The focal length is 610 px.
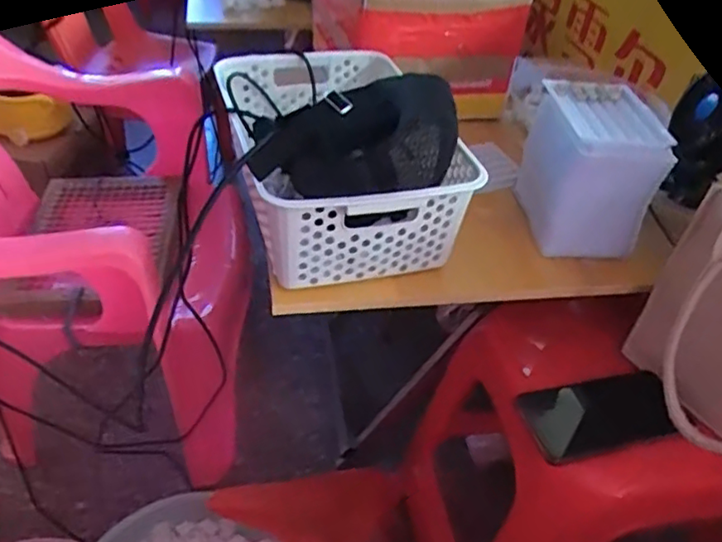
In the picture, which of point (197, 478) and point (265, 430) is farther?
point (265, 430)

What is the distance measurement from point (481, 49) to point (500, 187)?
24.8cm

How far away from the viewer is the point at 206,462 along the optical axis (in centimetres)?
122.7

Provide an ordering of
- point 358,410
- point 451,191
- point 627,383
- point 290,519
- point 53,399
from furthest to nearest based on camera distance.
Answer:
point 358,410 → point 53,399 → point 290,519 → point 627,383 → point 451,191

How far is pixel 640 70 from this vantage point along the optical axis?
3.635 ft

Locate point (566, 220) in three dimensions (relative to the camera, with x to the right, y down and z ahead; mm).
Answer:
(235, -58, 702)

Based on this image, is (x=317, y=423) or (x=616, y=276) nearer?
(x=616, y=276)

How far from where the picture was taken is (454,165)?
2.227 feet

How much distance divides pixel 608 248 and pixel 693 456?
0.245m

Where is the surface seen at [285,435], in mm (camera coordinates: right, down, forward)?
(-171, 372, 1387)

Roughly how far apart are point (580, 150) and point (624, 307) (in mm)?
193

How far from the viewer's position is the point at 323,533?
0.970 m

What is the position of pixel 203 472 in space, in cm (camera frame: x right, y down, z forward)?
(-32.0, 40.8, 124.2)

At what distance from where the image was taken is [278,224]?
643 mm

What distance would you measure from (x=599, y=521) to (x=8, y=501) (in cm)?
112.2

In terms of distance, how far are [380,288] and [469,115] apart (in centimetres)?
47.1

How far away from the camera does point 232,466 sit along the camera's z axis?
1.305 meters

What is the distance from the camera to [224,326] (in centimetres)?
115.4

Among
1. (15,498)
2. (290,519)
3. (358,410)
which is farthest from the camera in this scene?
(358,410)

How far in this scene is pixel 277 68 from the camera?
43.79 inches

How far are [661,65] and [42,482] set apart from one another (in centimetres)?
138.2

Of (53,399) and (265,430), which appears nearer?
(53,399)

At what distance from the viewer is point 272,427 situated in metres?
1.401
